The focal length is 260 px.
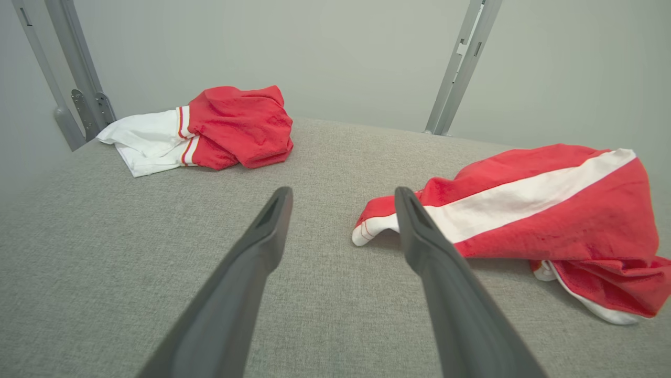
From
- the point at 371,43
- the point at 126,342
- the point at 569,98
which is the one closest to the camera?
the point at 126,342

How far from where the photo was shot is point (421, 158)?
36.4 centimetres

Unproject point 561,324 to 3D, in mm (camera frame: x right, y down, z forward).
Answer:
(180, 114, 194)

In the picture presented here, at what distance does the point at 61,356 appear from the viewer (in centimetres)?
14.2

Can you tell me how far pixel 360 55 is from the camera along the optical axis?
2.189 ft

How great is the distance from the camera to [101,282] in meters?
0.179

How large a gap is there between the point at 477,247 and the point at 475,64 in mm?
655

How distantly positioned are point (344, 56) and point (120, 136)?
537 millimetres

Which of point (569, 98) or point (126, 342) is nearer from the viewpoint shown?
point (126, 342)

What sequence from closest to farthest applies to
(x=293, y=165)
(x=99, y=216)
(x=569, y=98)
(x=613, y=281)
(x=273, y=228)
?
(x=273, y=228) < (x=613, y=281) < (x=99, y=216) < (x=293, y=165) < (x=569, y=98)

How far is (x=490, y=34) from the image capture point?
0.637 m

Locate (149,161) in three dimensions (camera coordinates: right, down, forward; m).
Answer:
(-0.207, -0.023, 0.282)

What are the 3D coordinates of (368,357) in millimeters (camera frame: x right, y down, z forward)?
(22, 116, 166)

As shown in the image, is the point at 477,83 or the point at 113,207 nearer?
the point at 113,207

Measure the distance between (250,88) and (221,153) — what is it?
0.499m

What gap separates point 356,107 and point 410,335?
0.657m

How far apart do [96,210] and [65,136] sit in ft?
2.004

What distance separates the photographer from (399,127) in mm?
785

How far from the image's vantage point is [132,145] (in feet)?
0.996

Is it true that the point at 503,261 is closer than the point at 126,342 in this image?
No

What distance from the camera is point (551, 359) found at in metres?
0.175

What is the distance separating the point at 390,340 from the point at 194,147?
0.272 meters

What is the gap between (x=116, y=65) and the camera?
0.673 metres
